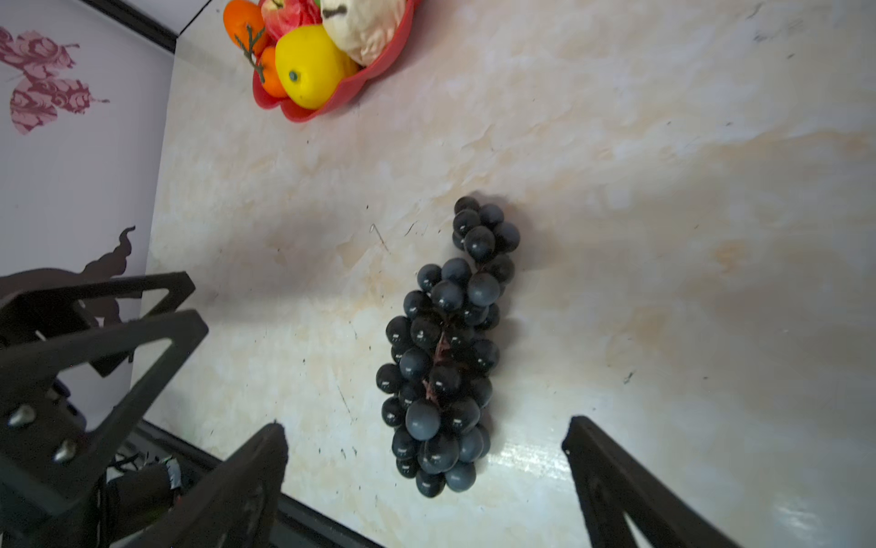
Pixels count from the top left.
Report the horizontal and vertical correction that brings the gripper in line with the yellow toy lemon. Left 92 millimetres and up 110 millimetres
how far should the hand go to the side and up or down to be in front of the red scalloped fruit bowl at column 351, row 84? Left 65 millimetres and up 98 millimetres
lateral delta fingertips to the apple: Left 131 millimetres
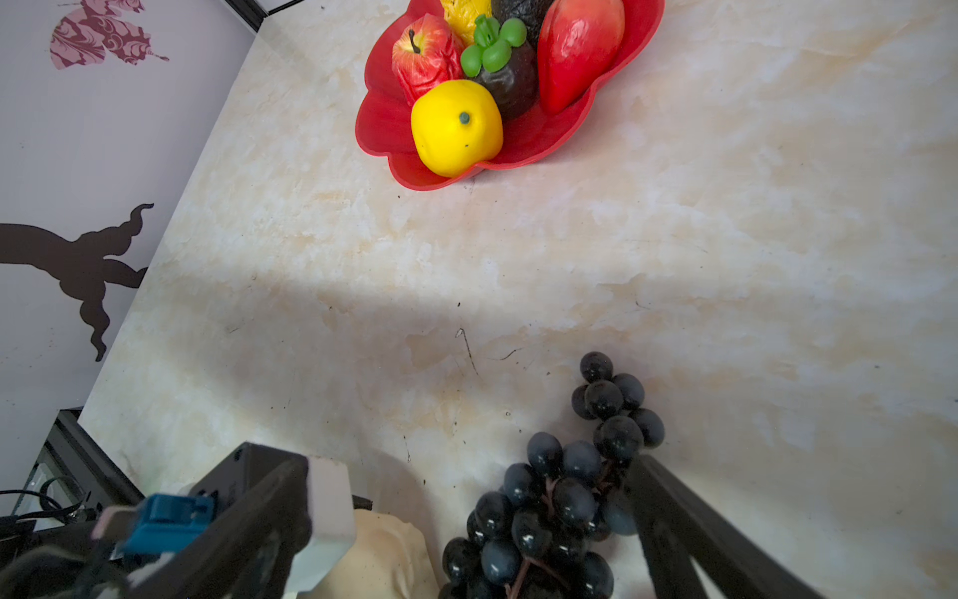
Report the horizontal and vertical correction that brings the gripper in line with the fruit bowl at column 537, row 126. Right 55 millimetres and up 76 millimetres
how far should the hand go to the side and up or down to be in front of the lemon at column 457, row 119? Left 8 millimetres and up 82 millimetres
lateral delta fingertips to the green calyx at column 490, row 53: Right 15 millimetres
